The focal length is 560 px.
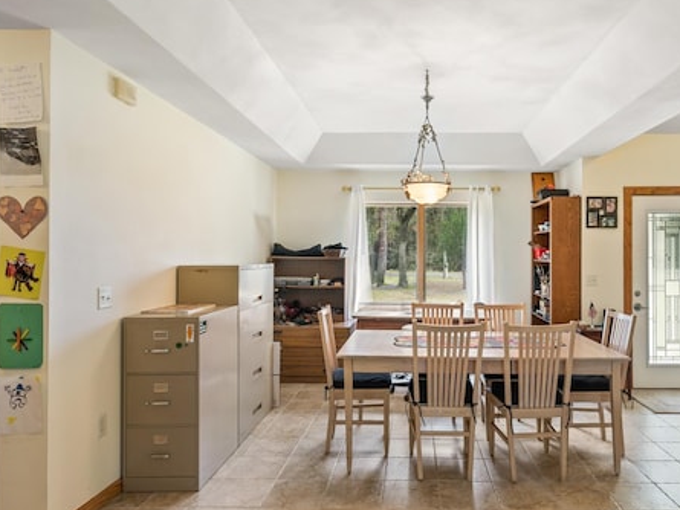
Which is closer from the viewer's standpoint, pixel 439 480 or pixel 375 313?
pixel 439 480

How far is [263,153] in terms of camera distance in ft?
19.0

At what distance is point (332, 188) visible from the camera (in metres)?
7.01

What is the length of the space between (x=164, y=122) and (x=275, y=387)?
102 inches

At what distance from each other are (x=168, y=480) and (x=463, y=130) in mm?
4449

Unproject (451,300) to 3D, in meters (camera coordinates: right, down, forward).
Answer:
(1.38, 0.56, 6.91)

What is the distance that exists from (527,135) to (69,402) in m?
5.02

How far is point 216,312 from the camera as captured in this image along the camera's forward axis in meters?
3.72

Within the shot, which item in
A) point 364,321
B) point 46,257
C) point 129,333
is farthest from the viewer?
point 364,321

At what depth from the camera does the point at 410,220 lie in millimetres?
6954

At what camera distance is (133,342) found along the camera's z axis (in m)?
3.35

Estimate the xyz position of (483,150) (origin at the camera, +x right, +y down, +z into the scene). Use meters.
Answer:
(1.59, -1.16, 6.19)

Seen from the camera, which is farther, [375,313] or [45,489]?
[375,313]

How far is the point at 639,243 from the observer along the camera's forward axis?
5.80m

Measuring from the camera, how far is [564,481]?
3452 mm

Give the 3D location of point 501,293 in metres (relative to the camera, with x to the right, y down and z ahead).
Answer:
(1.98, 0.48, 6.82)

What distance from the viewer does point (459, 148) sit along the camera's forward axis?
6202 millimetres

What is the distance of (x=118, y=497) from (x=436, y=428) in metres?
2.42

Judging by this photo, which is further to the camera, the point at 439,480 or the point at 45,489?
the point at 439,480

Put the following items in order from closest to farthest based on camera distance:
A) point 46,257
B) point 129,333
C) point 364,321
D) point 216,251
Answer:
point 46,257 < point 129,333 < point 216,251 < point 364,321

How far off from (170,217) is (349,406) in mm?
1784

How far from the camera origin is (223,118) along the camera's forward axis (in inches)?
170

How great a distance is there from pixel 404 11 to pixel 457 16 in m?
0.32
